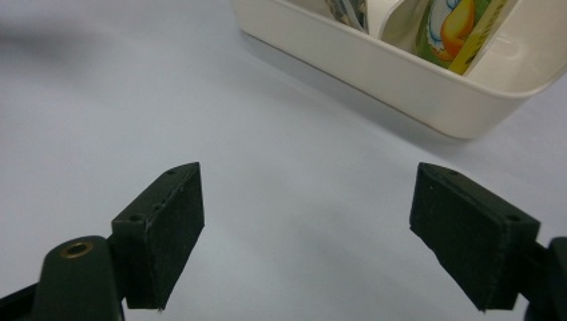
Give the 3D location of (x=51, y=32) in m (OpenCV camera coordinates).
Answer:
(-0.204, -0.113, 0.254)

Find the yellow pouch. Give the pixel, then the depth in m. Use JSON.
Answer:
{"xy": [459, 31], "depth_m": 0.153}

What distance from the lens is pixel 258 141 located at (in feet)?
0.62

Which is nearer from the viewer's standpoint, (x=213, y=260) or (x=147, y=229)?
(x=147, y=229)

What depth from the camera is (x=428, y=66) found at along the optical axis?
15.3 centimetres

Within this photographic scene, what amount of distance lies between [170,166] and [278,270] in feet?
0.30

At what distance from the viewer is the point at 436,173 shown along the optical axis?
0.09 metres

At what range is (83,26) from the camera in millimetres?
259

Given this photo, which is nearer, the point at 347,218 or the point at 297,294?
the point at 297,294

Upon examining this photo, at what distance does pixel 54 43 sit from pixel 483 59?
355 millimetres

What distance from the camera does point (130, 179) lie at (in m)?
0.17

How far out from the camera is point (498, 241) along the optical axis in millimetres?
64

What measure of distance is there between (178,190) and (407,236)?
127 millimetres

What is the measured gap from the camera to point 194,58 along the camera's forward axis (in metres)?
0.23

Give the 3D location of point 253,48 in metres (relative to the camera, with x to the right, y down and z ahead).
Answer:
(-0.024, -0.093, 0.240)

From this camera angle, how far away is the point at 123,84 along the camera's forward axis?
219mm

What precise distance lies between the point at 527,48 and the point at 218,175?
0.26 meters

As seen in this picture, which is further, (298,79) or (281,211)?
(298,79)
